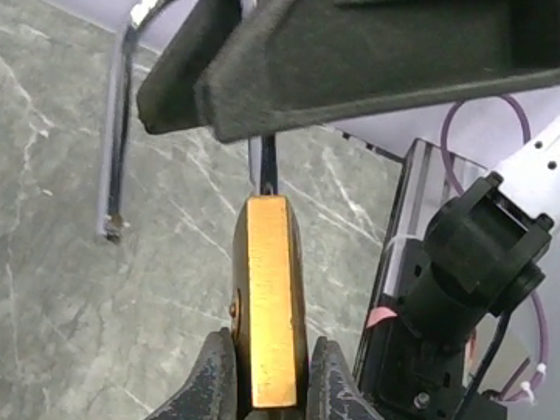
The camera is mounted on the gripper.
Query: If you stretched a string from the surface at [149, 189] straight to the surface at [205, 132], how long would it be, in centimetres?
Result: 11.2 cm
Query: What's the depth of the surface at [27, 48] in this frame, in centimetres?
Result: 68.1 cm
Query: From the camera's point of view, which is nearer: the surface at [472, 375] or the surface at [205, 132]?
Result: the surface at [472, 375]
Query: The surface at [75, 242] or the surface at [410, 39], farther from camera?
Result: the surface at [75, 242]
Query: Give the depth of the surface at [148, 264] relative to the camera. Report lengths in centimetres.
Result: 52.8 cm
